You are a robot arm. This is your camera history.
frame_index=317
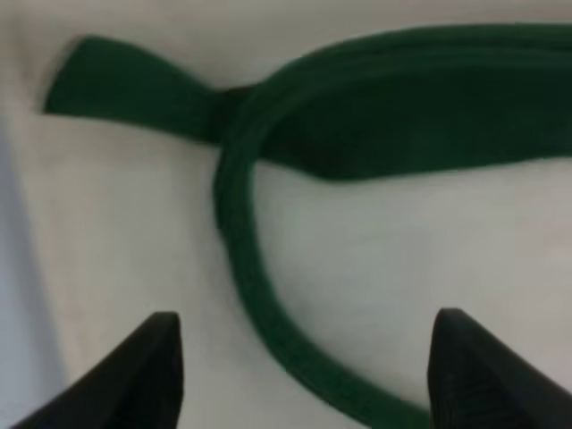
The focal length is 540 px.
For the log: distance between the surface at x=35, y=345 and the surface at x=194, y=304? ~65 millimetres
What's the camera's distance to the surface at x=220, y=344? Roughly 226 millimetres.
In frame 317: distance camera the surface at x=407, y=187 About 211 millimetres.
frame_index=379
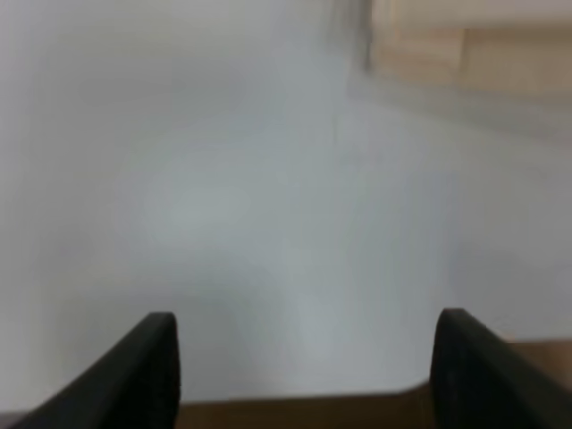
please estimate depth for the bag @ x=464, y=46 350 millimetres from the camera.
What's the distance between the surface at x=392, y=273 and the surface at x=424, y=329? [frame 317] They're about 28 millimetres apart.
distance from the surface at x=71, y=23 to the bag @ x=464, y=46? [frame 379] Estimated: 262 millimetres.
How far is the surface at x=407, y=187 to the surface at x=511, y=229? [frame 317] About 45 millimetres, straight-line.
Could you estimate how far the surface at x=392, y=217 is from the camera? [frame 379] Close to 350 millimetres.
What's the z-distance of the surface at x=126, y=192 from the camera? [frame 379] It's roughly 353 millimetres from the lens.
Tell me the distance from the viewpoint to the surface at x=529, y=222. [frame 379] I'd estimate 352 millimetres.
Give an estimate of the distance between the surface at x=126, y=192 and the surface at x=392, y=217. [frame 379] Looks like 172 millimetres.
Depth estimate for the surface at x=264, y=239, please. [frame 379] The depth is 348 millimetres.
